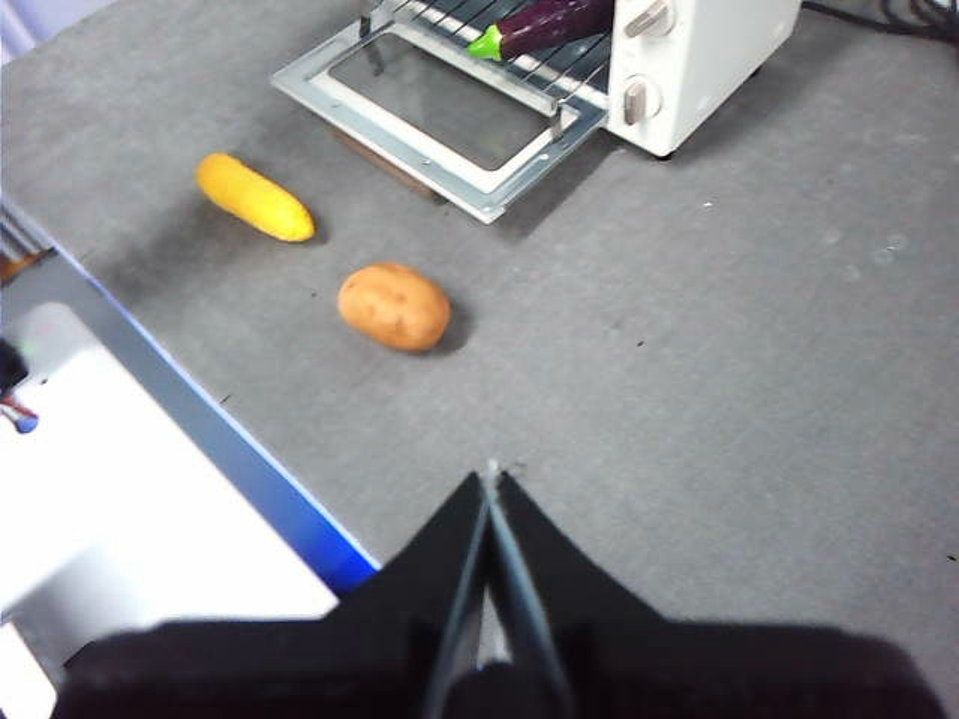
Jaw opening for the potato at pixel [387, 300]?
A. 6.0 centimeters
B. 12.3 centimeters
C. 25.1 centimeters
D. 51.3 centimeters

A.

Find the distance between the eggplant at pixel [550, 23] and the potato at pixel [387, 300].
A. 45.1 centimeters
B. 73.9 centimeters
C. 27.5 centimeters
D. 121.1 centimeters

C.

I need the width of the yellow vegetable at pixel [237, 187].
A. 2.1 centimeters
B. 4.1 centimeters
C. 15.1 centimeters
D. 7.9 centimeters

B.

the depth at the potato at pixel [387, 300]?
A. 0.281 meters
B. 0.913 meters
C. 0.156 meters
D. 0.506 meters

D.

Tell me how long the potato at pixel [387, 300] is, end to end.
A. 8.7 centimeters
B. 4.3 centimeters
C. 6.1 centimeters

A.

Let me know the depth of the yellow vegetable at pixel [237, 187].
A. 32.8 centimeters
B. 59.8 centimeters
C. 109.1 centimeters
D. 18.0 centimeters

B.

